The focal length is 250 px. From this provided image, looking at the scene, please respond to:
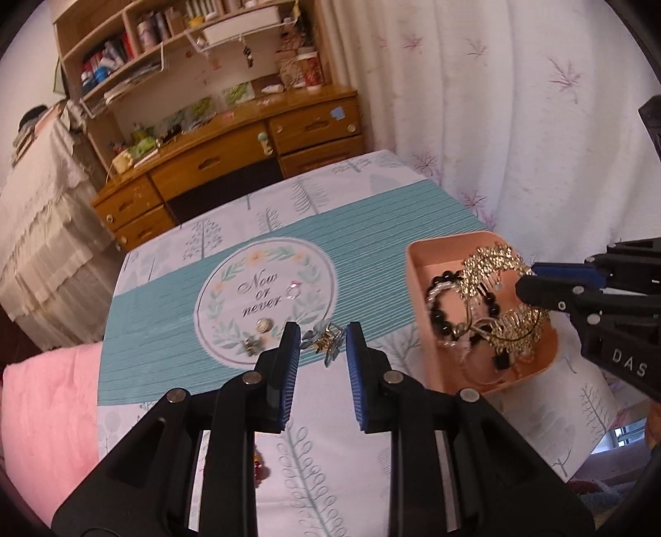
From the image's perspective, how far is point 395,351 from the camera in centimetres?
23.8

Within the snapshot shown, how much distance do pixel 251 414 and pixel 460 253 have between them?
29.5 cm

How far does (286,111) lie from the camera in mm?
774

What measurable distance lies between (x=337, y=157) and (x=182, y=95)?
933 millimetres

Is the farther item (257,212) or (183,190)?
(183,190)

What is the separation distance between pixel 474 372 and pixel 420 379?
56mm

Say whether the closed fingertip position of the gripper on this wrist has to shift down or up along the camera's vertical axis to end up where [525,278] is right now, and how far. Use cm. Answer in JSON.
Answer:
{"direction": "up", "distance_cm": 2.3}

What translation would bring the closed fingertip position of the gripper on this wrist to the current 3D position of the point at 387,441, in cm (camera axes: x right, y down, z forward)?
(5.7, 12.9, 4.9)

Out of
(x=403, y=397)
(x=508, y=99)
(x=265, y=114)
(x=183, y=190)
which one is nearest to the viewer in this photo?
(x=403, y=397)

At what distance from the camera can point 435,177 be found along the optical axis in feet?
2.12

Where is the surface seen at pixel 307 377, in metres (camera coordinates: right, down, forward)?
(-0.016, 0.120, 0.238)

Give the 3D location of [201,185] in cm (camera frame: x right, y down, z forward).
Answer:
(-47.2, -28.3, 86.9)

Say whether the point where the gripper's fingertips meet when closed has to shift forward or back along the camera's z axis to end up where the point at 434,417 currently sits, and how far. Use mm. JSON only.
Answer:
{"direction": "back", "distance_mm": 70}

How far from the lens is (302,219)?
41.0cm

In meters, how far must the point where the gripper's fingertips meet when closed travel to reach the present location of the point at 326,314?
0.16

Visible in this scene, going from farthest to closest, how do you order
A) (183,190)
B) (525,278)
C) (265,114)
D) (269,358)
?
(183,190)
(265,114)
(525,278)
(269,358)

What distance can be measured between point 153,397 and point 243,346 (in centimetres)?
15.4

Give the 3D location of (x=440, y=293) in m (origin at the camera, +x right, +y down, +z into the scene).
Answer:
(0.133, 0.039, 0.266)

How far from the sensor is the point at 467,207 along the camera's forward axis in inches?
22.07

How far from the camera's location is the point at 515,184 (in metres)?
0.32

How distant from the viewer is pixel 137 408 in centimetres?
22.7

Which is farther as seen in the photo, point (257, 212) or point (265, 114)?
point (265, 114)

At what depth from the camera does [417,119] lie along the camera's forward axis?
564 mm

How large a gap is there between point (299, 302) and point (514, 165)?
1.304ft

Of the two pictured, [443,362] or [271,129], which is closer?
[443,362]

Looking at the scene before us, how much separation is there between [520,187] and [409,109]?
0.38 meters

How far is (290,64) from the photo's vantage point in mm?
938
